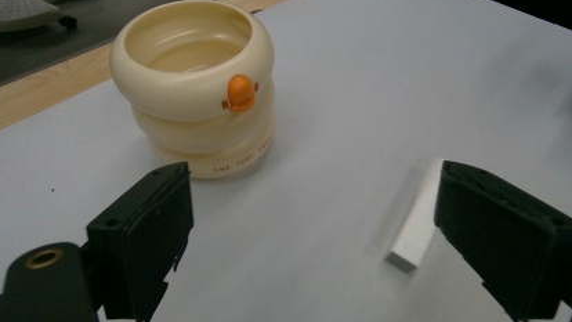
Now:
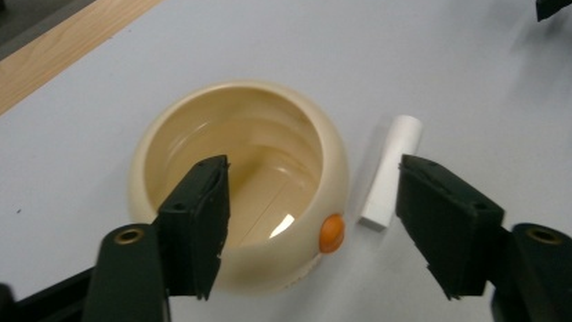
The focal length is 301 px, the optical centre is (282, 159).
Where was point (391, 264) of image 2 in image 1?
[418, 310]
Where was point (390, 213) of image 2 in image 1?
[422, 252]
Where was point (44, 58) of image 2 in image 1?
[106, 63]
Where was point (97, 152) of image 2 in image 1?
[136, 149]
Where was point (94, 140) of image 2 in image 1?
[136, 138]
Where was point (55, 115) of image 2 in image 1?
[106, 110]
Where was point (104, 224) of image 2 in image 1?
hidden
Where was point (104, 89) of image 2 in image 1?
hidden
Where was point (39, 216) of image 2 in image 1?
[70, 199]
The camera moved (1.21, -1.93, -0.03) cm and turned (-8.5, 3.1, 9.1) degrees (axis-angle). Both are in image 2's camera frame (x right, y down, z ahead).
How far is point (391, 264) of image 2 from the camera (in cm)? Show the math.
Same point in image 1: (418, 310)
Lens distortion: small
With the camera's turn undone = (418, 310) rotated by (8.5, -3.1, -9.1) degrees = (409, 235)
Shift in y = 235 - 264 = -29 px
Pixels from centre = 235 - 159 = 76 px
Depth = (focal length * move down - pixels from centre * move ahead) / shift = (301 * (-1.93) - 76 * (-0.03)) / (-29) = (-580.93 - (-2.28)) / (-29) = -578.65 / (-29) = 20.0 cm
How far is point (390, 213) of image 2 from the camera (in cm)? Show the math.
Same point in image 1: (422, 252)
Lens distortion: small
With the camera's turn undone = (422, 252) rotated by (8.5, -3.1, -9.1) degrees = (408, 183)
Shift in y = 183 - 213 = -30 px
Pixels from centre = 183 - 159 = 24 px
Depth = (focal length * move down - pixels from centre * move ahead) / shift = (301 * (-1.93) - 24 * (-0.03)) / (-30) = (-580.93 - (-0.72)) / (-30) = -580.21 / (-30) = 19.3 cm
